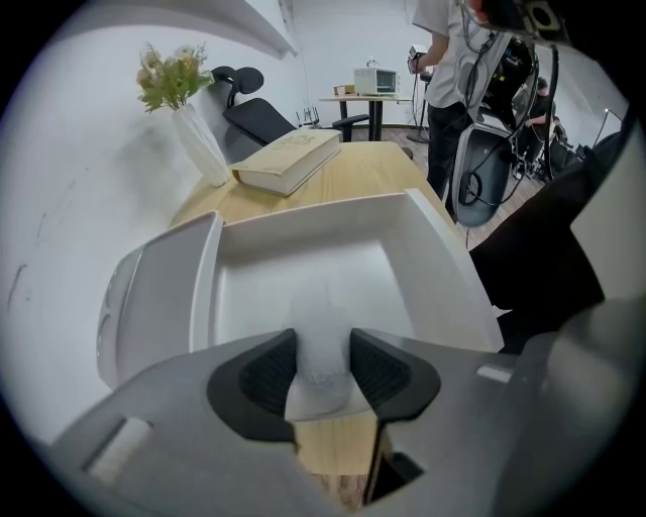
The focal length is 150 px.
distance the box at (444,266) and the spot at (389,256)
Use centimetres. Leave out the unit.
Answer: 6.6
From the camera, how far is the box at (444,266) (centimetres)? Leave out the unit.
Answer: 11.2
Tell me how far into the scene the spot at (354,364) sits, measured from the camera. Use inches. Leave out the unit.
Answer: 3.3
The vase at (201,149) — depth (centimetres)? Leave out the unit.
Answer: 25.4
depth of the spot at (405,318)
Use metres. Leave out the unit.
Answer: 0.136
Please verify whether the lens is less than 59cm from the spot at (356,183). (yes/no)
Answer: yes
